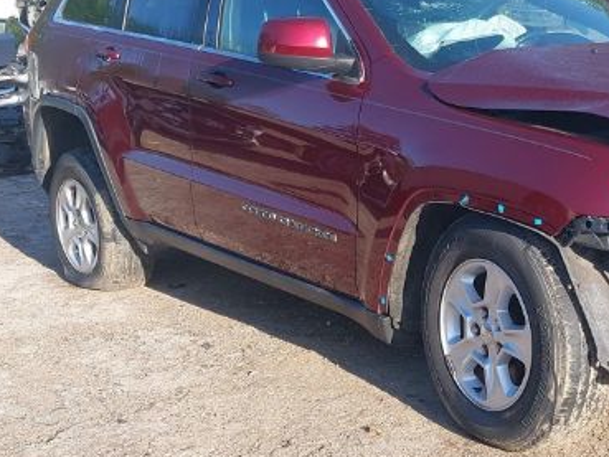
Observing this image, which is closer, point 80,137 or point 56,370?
point 56,370

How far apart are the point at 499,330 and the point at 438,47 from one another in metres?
1.20

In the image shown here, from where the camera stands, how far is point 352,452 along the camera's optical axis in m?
4.43

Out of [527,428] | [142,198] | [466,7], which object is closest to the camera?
[527,428]

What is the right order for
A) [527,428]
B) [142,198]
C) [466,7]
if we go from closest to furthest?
1. [527,428]
2. [466,7]
3. [142,198]

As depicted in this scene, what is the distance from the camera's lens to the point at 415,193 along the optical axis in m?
4.37

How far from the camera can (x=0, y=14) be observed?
34.6 metres

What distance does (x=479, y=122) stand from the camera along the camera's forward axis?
4180 millimetres

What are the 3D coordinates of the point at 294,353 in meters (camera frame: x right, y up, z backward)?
(-0.04, -0.58, -5.62)

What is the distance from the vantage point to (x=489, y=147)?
4098 mm

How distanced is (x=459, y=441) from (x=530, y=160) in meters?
1.14

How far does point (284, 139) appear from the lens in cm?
501

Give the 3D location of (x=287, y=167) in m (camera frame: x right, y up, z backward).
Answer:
(-0.07, 0.25, -5.02)

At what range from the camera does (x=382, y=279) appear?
4.61 m

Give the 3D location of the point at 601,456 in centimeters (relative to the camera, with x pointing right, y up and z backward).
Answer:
(106, -82, -419)

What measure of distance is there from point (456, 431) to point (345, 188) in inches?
40.8

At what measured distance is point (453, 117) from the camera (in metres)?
4.27

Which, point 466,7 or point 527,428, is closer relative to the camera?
point 527,428

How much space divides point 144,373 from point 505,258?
82.8 inches

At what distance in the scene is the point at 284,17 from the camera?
5.16m

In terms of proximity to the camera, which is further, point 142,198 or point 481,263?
point 142,198

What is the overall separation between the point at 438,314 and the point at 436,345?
0.40 feet

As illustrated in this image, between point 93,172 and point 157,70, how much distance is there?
103cm
